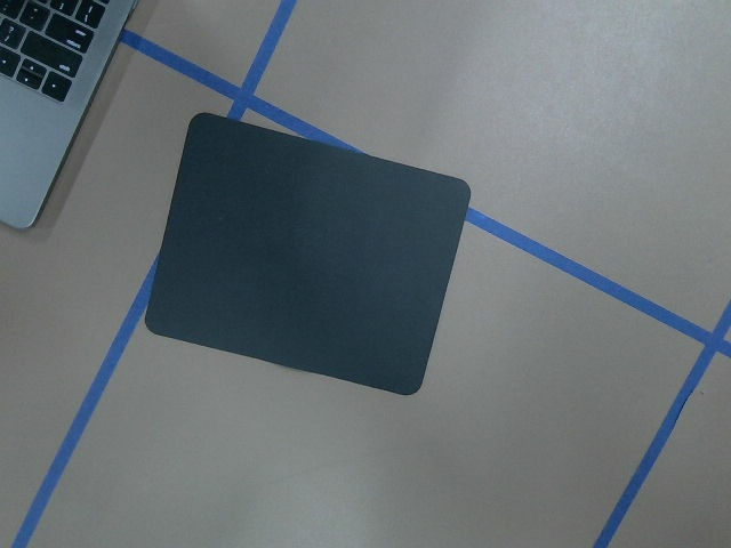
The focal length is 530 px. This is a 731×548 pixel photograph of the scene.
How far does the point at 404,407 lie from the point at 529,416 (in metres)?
0.094

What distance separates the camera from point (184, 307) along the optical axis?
38.5 cm

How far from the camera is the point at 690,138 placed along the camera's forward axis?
0.386 metres

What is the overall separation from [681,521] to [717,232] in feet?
0.734

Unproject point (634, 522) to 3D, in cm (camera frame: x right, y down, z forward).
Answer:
(20.7, 19.3, 40.4)

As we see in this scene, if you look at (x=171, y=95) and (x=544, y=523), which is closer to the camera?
(x=171, y=95)

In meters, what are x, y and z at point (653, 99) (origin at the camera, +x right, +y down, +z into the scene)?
(0.210, -0.126, 0.384)

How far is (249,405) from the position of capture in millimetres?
391

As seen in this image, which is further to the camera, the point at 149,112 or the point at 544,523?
the point at 544,523

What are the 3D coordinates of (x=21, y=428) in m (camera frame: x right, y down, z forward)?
(-0.255, 0.116, 0.387)

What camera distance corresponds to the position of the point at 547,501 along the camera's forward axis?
0.401 m

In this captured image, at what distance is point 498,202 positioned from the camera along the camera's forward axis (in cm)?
38.6

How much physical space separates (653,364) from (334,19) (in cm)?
34.7

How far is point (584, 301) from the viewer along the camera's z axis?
1.287 feet

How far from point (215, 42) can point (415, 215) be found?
188 millimetres

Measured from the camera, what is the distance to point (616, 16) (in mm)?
380

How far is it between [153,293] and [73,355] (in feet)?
0.245

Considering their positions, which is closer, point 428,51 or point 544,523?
point 428,51

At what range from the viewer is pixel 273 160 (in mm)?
379

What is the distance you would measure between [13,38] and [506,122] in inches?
13.81

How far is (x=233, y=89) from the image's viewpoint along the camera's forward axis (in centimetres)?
37.6
